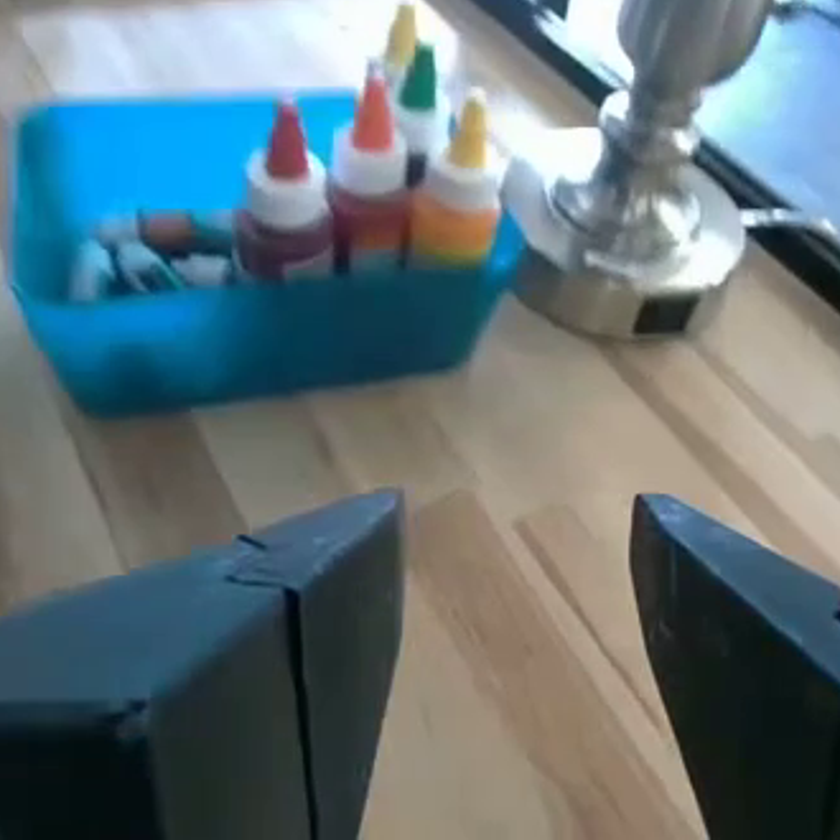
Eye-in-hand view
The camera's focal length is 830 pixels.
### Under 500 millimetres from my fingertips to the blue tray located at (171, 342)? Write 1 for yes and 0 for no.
1

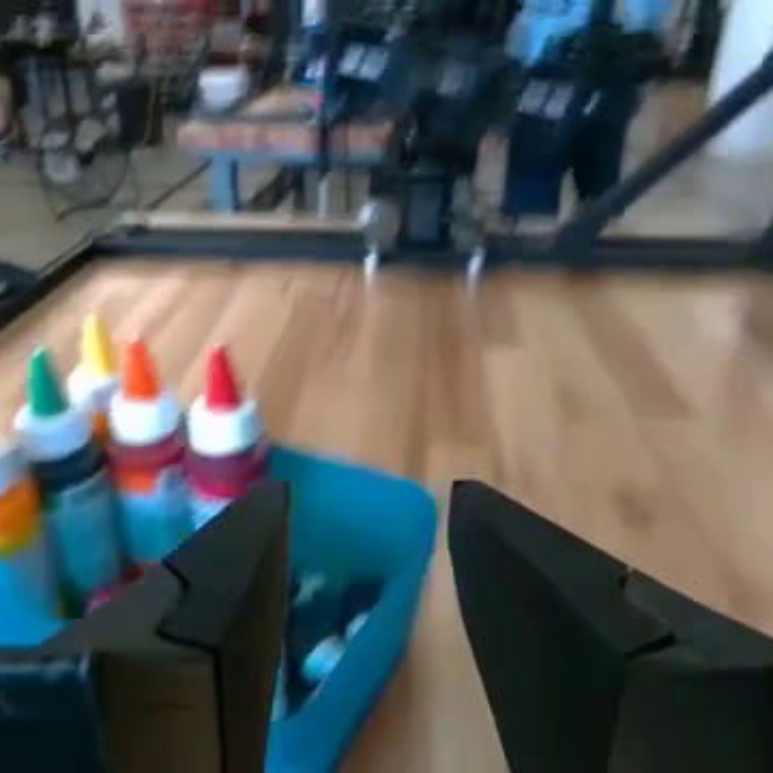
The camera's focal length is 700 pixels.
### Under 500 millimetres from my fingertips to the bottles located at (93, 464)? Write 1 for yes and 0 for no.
1

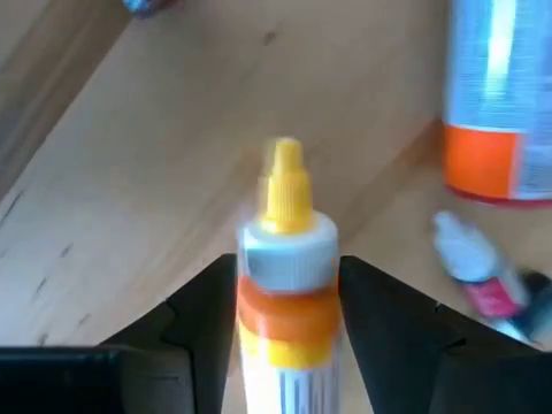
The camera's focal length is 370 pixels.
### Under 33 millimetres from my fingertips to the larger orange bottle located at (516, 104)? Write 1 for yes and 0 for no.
0

